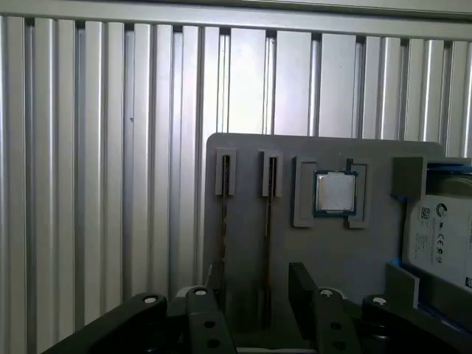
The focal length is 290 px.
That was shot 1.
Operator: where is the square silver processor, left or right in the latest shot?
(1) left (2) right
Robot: 2
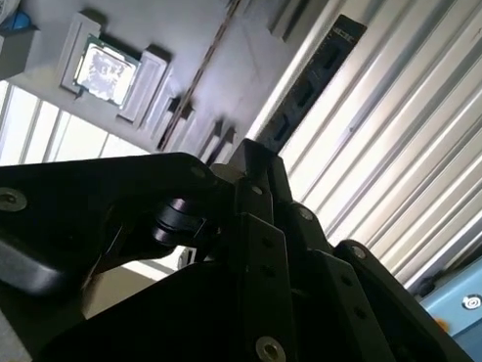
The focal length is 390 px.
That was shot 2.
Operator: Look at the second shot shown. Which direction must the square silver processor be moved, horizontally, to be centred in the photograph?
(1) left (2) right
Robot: 2
